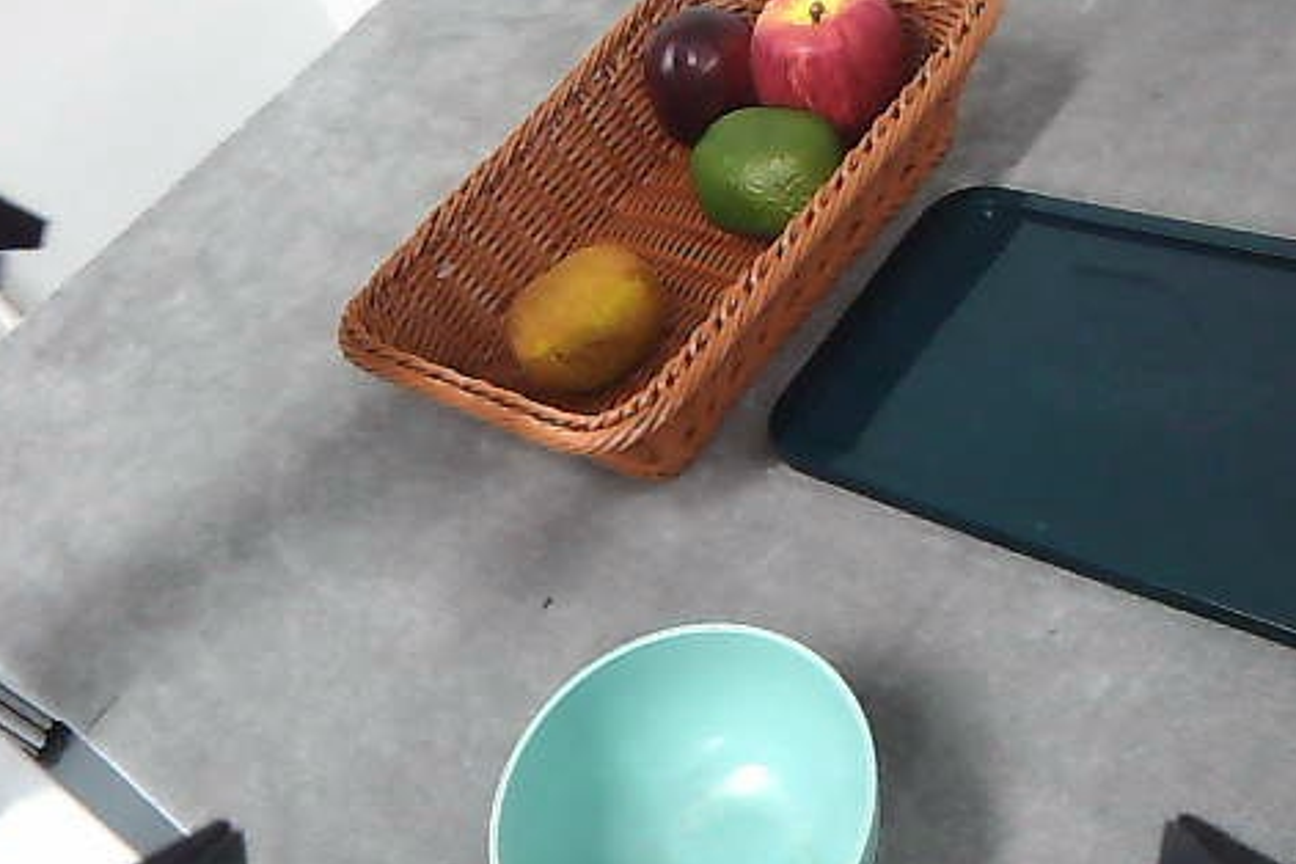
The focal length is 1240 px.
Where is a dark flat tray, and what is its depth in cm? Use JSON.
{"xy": [1190, 425], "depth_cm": 44.3}
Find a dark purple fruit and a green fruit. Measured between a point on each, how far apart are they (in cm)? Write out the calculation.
Dark purple fruit: at (700, 61), depth ≈ 56.9 cm
Green fruit: at (766, 169), depth ≈ 52.5 cm
Offset across the image ≈ 6.9 cm
Depth offset = 56.9 − 52.5 = 4.4 cm
Distance = √(offset across the image² + depth offset²) = √(6.9² + 4.4²) = 8.2 cm
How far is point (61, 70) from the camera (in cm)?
132.4
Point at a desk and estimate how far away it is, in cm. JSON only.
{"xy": [271, 565], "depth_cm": 56.7}
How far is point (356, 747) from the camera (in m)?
0.487
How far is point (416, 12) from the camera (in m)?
0.852
